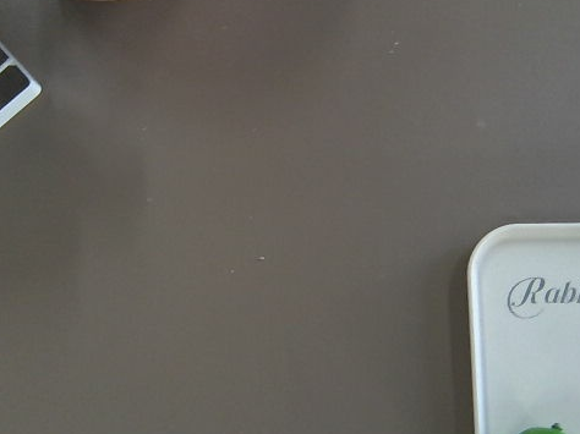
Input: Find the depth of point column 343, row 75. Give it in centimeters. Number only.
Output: 41.7
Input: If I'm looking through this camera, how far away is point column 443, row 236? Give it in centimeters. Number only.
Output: 39.5
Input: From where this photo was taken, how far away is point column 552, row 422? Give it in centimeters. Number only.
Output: 37.0
